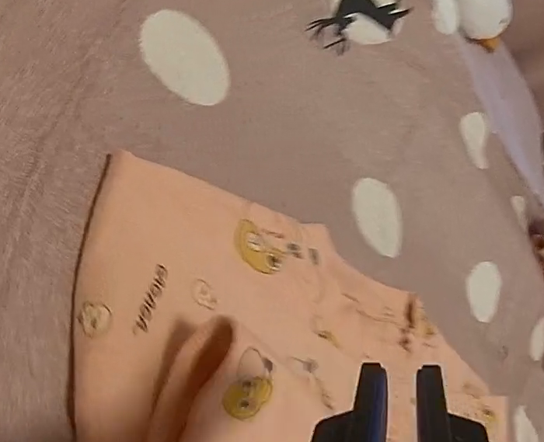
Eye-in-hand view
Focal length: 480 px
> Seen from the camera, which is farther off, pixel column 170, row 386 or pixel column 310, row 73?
pixel column 310, row 73
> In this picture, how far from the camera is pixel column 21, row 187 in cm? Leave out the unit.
16
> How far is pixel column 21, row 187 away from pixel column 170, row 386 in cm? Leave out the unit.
9
